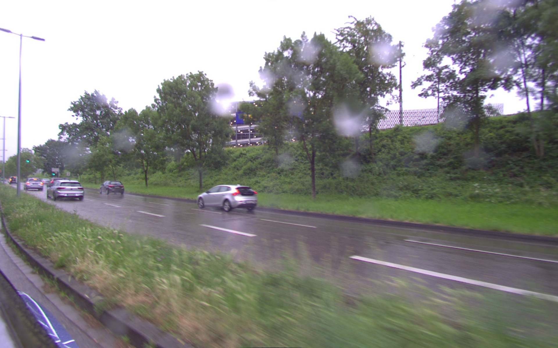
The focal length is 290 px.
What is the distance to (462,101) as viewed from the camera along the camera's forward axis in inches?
751

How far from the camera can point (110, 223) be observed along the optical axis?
10.2 metres

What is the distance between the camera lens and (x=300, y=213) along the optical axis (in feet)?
48.3

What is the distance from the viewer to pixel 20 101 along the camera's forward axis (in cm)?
1790

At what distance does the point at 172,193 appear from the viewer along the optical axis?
32.0 m

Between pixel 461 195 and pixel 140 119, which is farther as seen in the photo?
pixel 140 119

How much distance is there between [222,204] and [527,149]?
19171 mm

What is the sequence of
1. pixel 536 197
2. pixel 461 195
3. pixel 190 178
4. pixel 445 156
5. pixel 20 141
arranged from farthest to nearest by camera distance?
1. pixel 190 178
2. pixel 445 156
3. pixel 20 141
4. pixel 461 195
5. pixel 536 197

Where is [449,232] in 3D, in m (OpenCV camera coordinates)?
(5.94, 1.96, 9.86)

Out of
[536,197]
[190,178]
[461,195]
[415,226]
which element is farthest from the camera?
[190,178]

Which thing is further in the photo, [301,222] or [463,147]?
[463,147]

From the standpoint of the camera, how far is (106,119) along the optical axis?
219 ft

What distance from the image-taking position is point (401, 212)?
12.3 m

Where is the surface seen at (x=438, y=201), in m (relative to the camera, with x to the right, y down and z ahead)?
(8.81, 1.48, 15.57)

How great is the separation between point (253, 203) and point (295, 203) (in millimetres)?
5320

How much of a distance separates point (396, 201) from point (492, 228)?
740 centimetres

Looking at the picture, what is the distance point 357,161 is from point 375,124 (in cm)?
346

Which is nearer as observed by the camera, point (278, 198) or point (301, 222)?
point (301, 222)

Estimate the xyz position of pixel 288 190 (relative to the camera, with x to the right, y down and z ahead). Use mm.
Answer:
(1163, 1453, 25010)

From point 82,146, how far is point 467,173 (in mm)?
70884

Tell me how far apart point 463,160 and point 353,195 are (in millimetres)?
7538

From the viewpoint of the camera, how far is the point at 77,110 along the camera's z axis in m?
65.2

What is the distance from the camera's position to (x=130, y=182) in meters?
56.3
